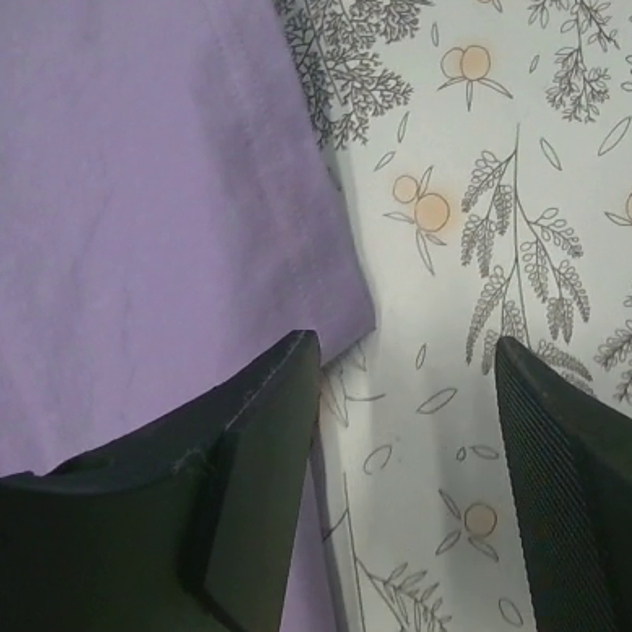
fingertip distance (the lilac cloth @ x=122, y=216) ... 3.8 in
